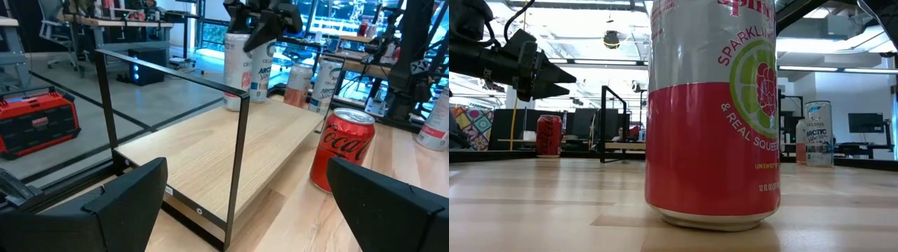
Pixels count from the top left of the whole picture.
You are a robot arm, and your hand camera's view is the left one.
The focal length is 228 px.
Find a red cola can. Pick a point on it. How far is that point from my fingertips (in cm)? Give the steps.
Where the fingertips would meet: pixel (247, 168), depth ≈ 11.0 cm
Red cola can: pixel (344, 147), depth ≈ 31.7 cm
Ahead = object depth − fingertip depth = 31.7 − 11.0 = 20.7 cm
Right of the fingertips ≈ 15.6 cm
Down from the fingertips ≈ 0.6 cm
Total distance = √(ahead² + right² + down²) = √(20.7² + 15.6² + 0.6²) = 25.9 cm
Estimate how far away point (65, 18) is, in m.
2.553
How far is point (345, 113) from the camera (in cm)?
32.8
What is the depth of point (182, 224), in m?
0.283
